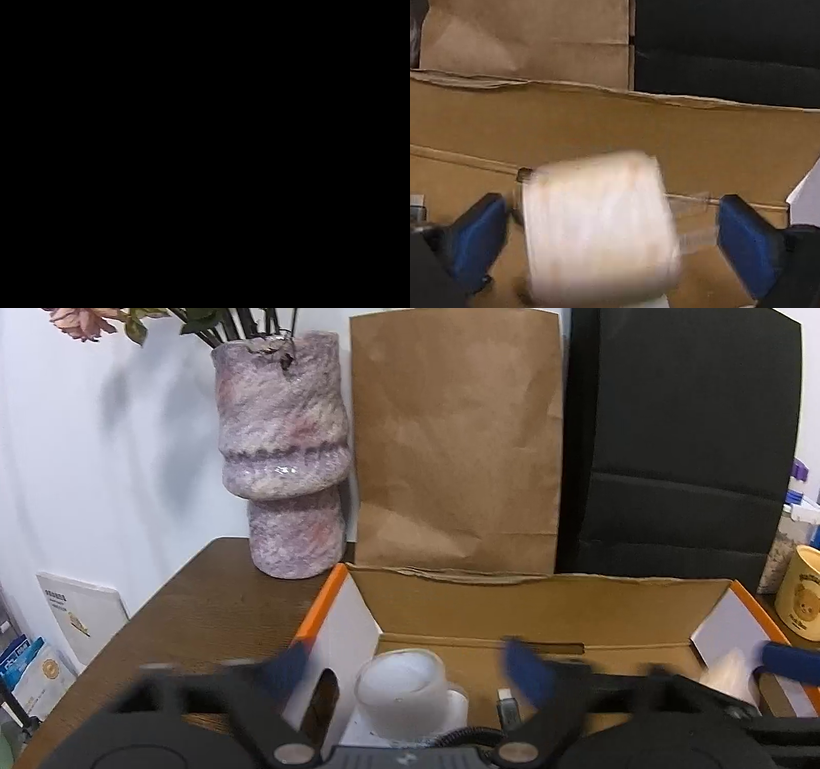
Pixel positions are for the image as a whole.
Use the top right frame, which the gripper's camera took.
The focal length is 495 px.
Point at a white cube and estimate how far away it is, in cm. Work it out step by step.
Pixel: (599, 229)
Edges: (524, 239), (675, 223)
Span in pixels = √((675 - 524)² + (239 - 223)²) = 152 px
Physical span ≈ 3.9 cm
Distance = focal length · physical span / span in pixels = 495 · 3.9 / 152 = 12.7 cm
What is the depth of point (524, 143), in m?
0.31
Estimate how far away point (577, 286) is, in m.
0.12
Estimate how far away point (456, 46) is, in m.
0.43
